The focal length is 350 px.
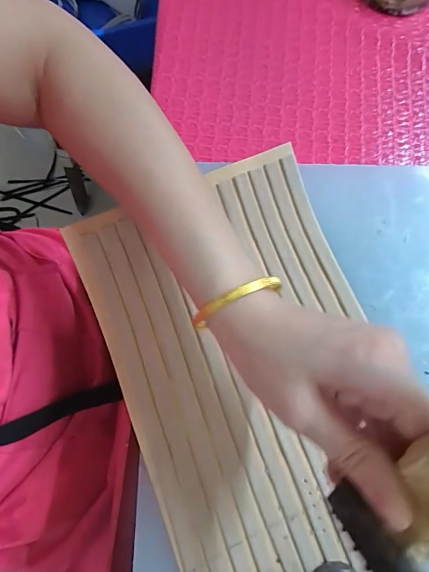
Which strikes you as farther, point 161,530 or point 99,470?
point 99,470

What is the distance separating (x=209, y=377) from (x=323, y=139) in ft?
0.84

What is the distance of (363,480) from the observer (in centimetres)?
13.0

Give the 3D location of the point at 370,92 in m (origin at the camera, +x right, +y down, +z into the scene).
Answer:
(0.165, -0.203, 0.355)

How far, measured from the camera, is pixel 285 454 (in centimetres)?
23.4

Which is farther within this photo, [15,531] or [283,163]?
[15,531]

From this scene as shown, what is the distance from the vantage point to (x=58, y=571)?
14.38 inches

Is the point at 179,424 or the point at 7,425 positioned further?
the point at 7,425

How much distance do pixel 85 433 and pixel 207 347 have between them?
0.677 feet

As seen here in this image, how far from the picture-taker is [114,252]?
262 millimetres

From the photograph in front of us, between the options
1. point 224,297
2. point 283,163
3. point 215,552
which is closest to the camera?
point 224,297

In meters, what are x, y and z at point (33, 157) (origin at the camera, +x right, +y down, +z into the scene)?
(-0.652, -0.465, 1.305)

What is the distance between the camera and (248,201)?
27.0 cm

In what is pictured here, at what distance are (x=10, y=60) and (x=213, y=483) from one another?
0.28 meters

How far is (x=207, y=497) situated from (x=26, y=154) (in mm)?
1403

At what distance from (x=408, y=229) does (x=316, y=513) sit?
222mm

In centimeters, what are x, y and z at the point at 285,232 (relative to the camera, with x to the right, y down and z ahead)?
(5.8, -4.2, 27.4)

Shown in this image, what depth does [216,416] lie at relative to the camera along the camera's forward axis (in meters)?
0.24

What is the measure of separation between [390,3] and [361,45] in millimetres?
57

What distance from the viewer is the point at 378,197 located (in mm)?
279

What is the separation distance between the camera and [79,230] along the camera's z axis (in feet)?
0.85

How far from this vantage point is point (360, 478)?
0.13 m

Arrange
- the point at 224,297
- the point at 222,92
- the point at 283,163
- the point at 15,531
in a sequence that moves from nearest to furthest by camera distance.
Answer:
the point at 224,297 < the point at 283,163 < the point at 15,531 < the point at 222,92
